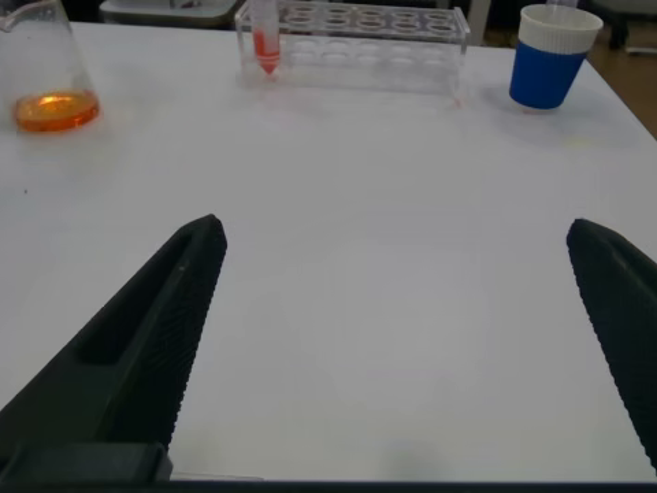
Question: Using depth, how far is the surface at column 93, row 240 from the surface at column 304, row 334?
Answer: Approx. 17.3 centimeters.

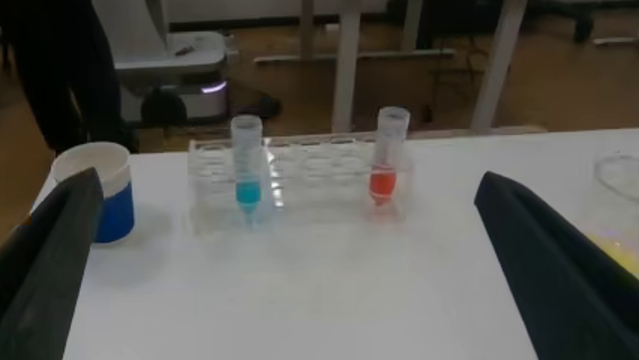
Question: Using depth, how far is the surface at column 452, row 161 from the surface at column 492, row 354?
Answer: Approx. 30.1 centimeters.

